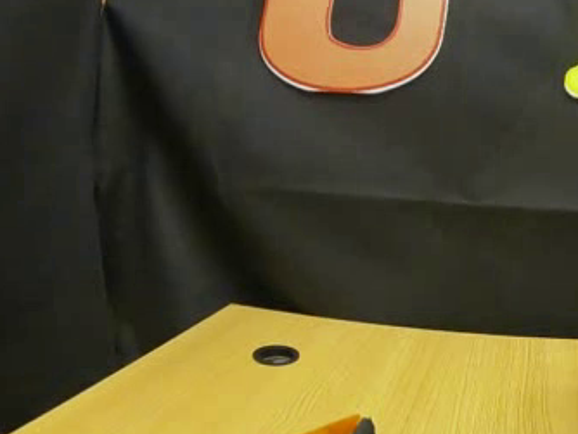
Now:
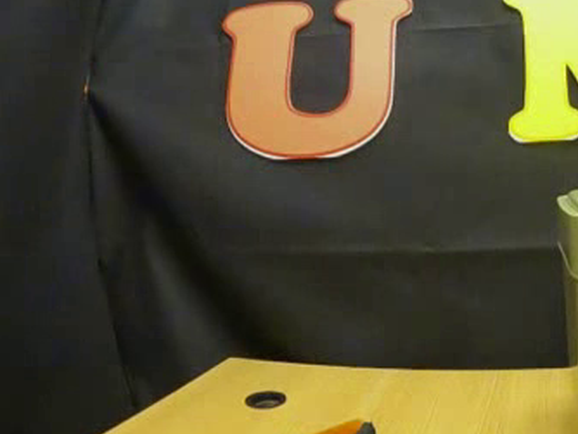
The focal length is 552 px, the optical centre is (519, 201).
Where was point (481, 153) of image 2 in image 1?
[532, 104]
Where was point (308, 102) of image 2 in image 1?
[350, 33]
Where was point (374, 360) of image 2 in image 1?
[393, 318]
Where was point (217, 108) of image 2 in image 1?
[248, 31]
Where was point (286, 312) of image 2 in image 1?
[297, 257]
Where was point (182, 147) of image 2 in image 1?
[204, 70]
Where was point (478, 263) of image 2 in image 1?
[517, 222]
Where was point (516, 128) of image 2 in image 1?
[572, 83]
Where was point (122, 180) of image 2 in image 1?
[131, 103]
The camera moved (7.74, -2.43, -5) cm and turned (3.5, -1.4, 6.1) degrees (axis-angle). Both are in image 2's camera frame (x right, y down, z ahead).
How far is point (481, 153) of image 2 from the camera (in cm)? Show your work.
Same point in image 1: (532, 104)
Lens distortion: too large to triangulate
Depth ≈ 77.8 cm
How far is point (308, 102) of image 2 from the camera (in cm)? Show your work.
Same point in image 1: (350, 33)
Lens distortion: too large to triangulate
Depth ≈ 76.3 cm
